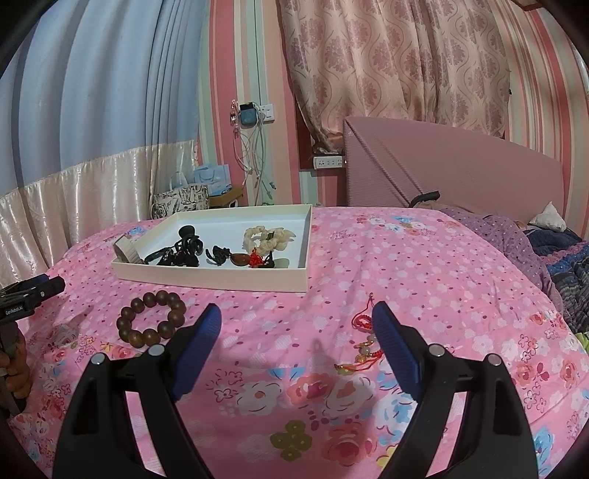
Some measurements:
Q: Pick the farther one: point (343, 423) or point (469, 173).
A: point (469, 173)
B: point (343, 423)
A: A
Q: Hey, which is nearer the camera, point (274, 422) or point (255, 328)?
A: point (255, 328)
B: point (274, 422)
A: B
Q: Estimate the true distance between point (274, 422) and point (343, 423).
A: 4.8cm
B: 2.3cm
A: A
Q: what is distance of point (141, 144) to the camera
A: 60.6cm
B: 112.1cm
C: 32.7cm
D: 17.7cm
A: A
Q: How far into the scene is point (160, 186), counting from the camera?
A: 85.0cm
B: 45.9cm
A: A
